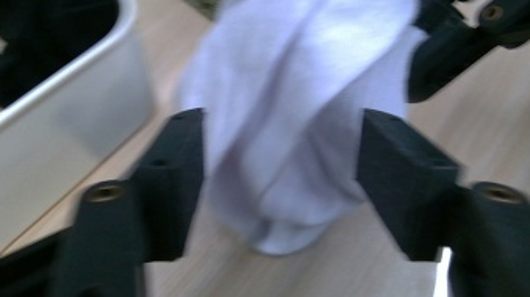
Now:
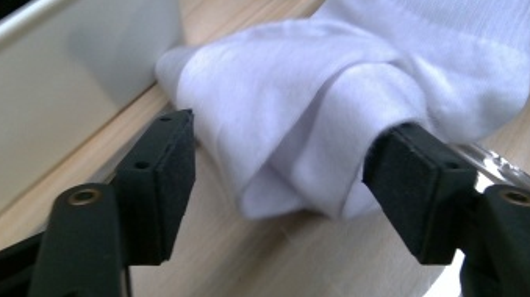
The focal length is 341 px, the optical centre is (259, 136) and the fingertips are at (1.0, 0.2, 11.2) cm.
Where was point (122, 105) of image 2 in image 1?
[103, 157]
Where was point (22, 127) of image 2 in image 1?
[21, 182]
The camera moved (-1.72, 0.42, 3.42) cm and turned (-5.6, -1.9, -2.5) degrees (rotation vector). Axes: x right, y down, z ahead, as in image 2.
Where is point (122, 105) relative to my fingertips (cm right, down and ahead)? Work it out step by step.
Match in image 1: (103, 157)
Lens distortion: small, but the shift is too small to rely on once the turn is undone
Depth by eye ≈ 16.0 cm
Right of the camera = (x − centre x) × depth / focal length = (122 − 259) × 16.0 / 341 = -6.4 cm
Down from the camera = (y − centre y) × depth / focal length = (105 − 136) × 16.0 / 341 = -1.5 cm
Offset = (right, down, depth) − fingertips = (-6.4, -1.5, 16.0) − (1.0, 0.2, 11.2) = (-7.4, -1.7, 4.8) cm
Would closing now pinch that exact spot? no
